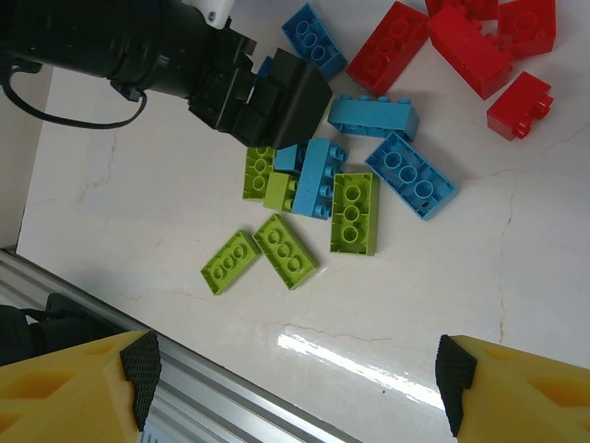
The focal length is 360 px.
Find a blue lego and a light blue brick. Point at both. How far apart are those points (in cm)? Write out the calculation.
Blue lego: pixel (408, 174), depth ~ 26.9 cm
Light blue brick: pixel (324, 159), depth ~ 28.7 cm
Offset across the image ~ 6.3 cm
Depth offset = 28.7 - 26.9 = 1.8 cm
Straight-line distance = sqrt(offset across the image**2 + depth offset**2) = sqrt(6.3**2 + 1.8**2) = 6.6 cm
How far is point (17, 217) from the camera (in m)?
0.639
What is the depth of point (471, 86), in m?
0.263
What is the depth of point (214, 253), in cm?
37.6
